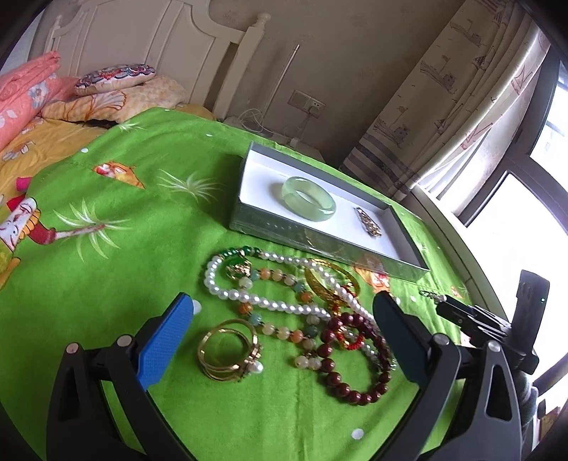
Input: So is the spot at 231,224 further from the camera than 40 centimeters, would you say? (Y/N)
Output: N
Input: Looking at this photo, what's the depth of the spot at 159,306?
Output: 12 centimeters
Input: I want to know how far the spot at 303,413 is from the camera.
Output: 11 centimeters
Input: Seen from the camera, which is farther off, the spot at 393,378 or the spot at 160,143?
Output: the spot at 160,143
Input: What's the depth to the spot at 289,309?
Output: 16 centimeters
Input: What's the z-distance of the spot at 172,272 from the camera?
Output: 14 centimeters
